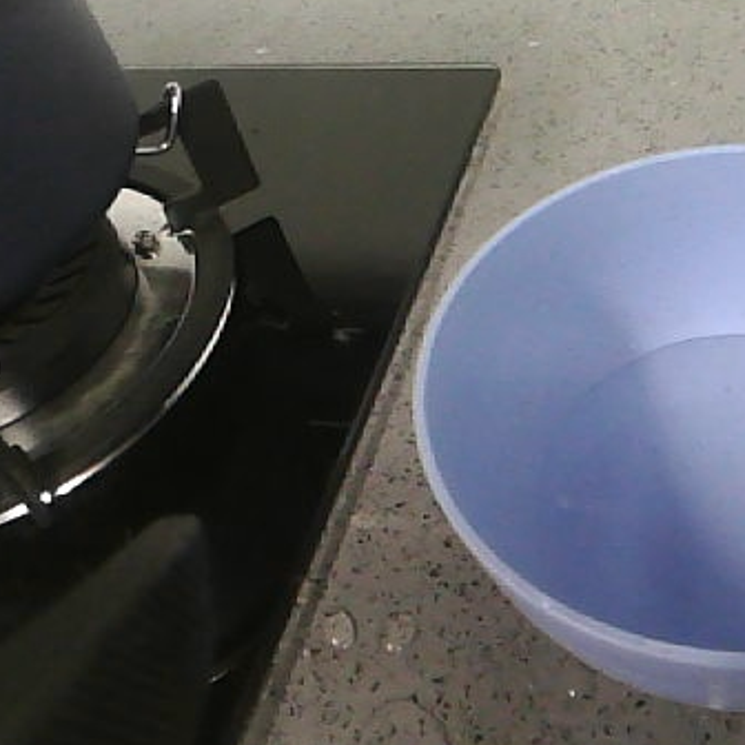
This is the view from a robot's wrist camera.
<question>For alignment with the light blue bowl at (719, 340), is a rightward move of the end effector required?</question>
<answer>yes</answer>
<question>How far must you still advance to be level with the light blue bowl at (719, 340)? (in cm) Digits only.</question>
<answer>19.6</answer>
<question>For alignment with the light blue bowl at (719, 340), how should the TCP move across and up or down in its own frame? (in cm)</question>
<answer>6.0 to the right / 5.6 down</answer>
